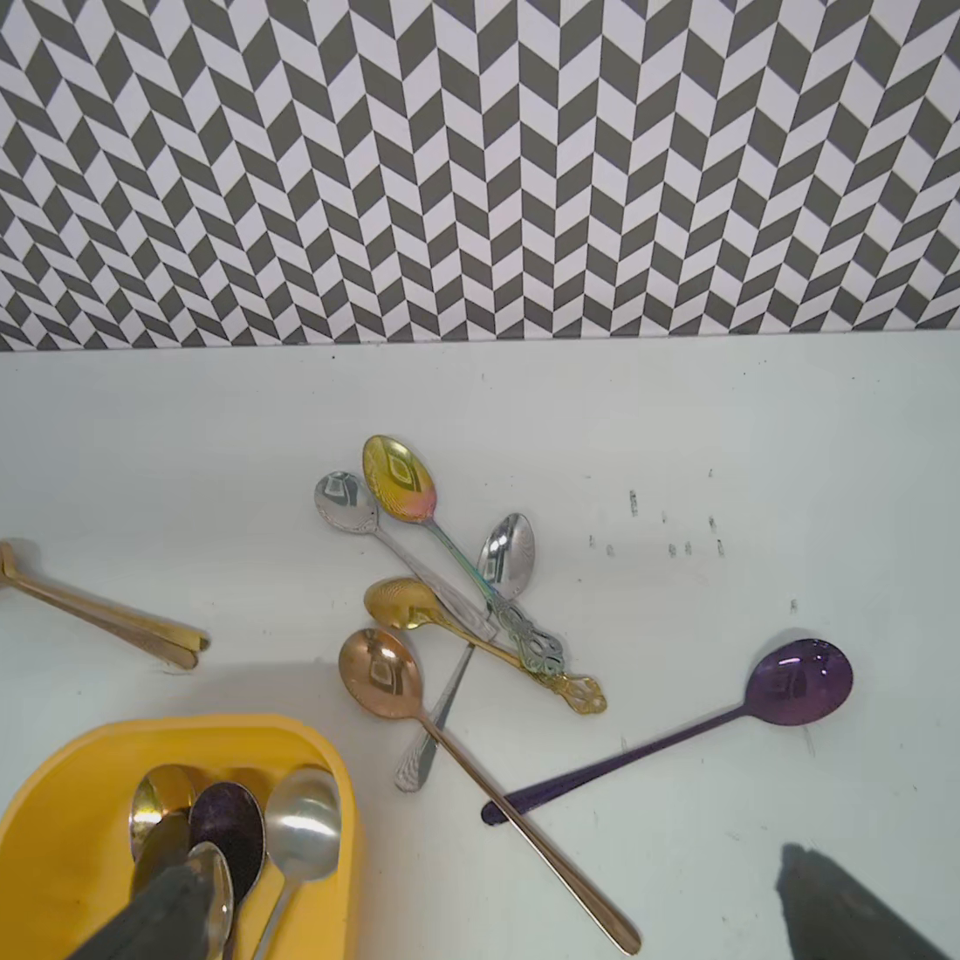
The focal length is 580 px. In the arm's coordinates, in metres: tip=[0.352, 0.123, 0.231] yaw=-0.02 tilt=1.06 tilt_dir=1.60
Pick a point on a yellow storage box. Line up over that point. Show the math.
Yellow storage box: pixel (30, 861)
Going straight down, the gripper lands at: (497, 940)
Error right in the image ~ -0.218 m
Error up in the image ~ 0.026 m
Image right, in the arm's axes = (cos(yaw), sin(yaw)) = (cos(-0.02), sin(-0.02)) = (1.000, -0.020)
Image up, in the arm's axes = (-sin(yaw), cos(yaw)) = (0.020, 1.000)
Move = error right * image right + error up * image up = -0.218 * (1.000, -0.020) + 0.026 * (0.020, 1.000) = (-0.217, 0.030) m
Target = tip + move = (0.352, 0.123) + (-0.217, 0.030) = (0.135, 0.153) m
Length of the move = sqrt((-0.217)**2 + 0.030**2) = 0.219 m
Lined up before moving (within 0.02 m)? 0.219 >= 0.02, so no
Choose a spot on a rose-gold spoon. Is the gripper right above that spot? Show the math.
Rose-gold spoon: pixel (378, 677)
Going straight down, the gripper lands at: (497, 940)
Error right in the image ~ -0.063 m
Error up in the image ~ 0.118 m
Image right, in the arm's axes = (cos(yaw), sin(yaw)) = (cos(-0.02), sin(-0.02)) = (1.000, -0.020)
Image up, in the arm's axes = (-sin(yaw), cos(yaw)) = (0.020, 1.000)
Move = error right * image right + error up * image up = -0.063 * (1.000, -0.020) + 0.118 * (0.020, 1.000) = (-0.061, 0.119) m
Target = tip + move = (0.352, 0.123) + (-0.061, 0.119) = (0.291, 0.242) m
Length of the move = sqrt((-0.061)**2 + 0.119**2) = 0.134 m
Lined up (within 0.02 m)? 0.134 >= 0.02, so no
